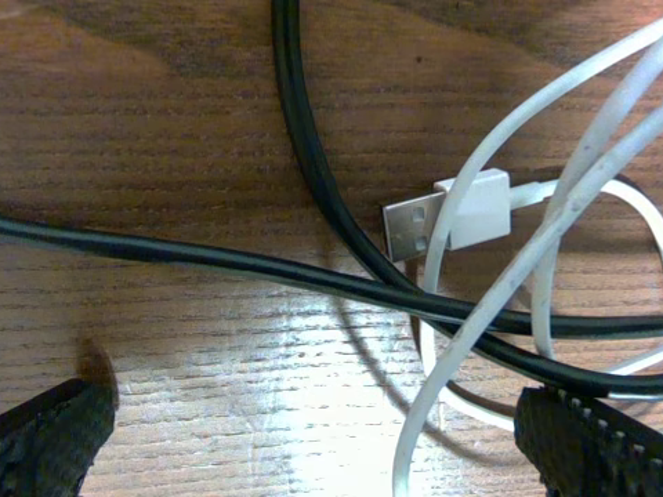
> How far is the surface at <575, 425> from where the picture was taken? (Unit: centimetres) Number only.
8.0
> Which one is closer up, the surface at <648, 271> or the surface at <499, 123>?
surface at <499, 123>
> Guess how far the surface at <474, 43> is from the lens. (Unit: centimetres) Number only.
8.5
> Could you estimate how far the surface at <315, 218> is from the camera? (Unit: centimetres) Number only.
9.1
